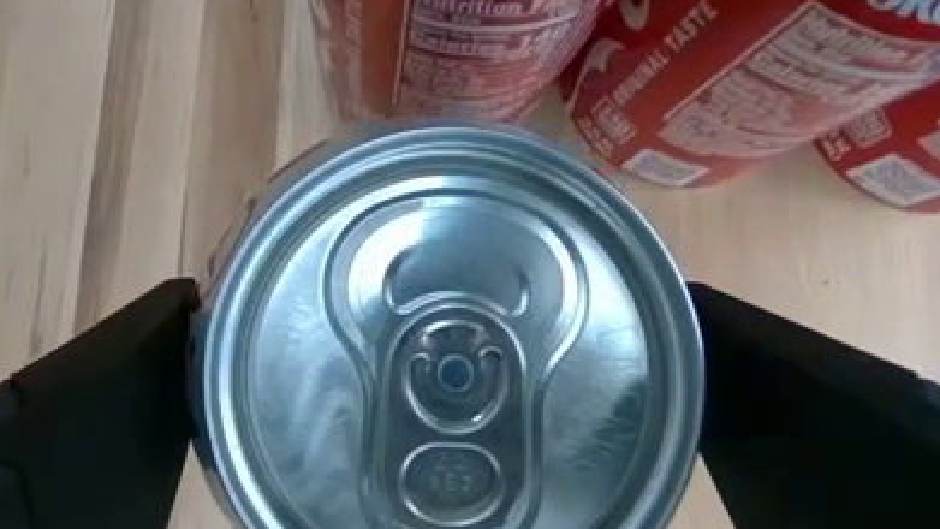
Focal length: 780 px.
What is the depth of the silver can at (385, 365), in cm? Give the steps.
Real size ≈ 5.8 cm
Opposite edges: (195, 365), (700, 365)
Apparent size = 700 - 195 = 505 px
Distance from the camera = focal length · real size / apparent size = 780 · 5.8 / 505 = 9.0 cm
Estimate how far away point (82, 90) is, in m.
0.373
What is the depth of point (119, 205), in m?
0.361
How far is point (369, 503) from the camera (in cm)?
8.6
